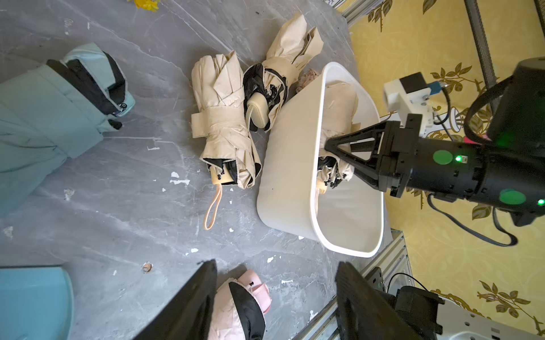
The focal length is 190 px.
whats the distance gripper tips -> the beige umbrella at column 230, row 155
about 16.4 cm
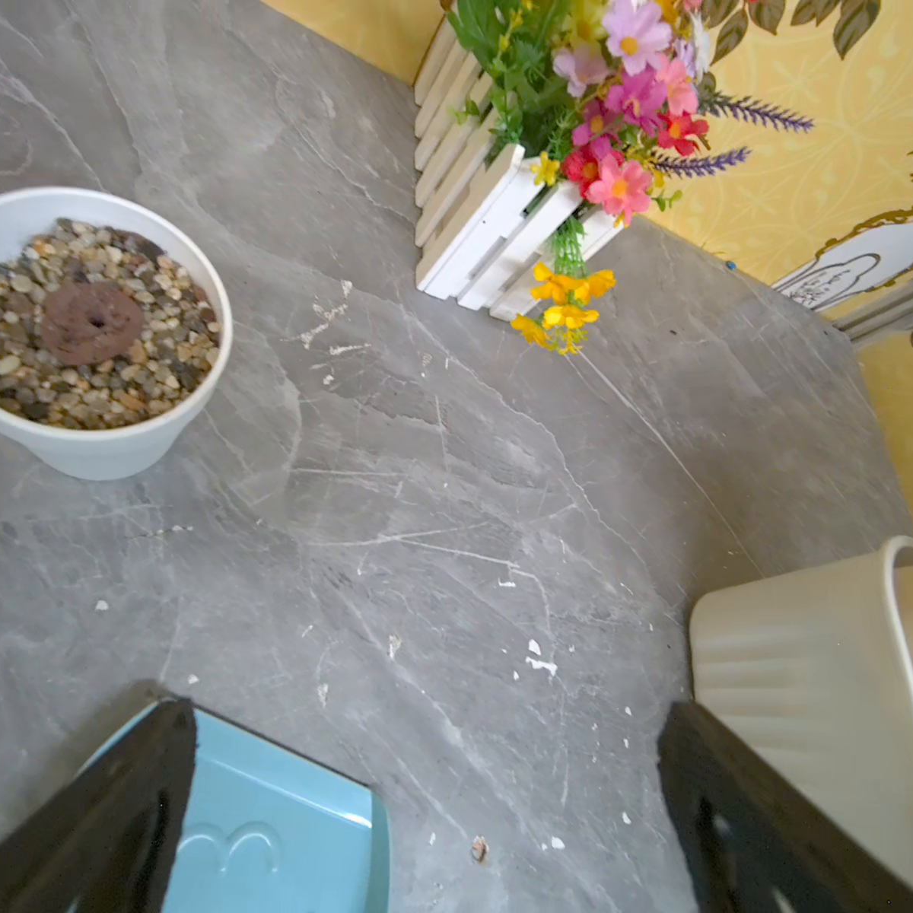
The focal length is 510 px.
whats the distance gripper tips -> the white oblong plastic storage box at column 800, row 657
about 30.6 cm
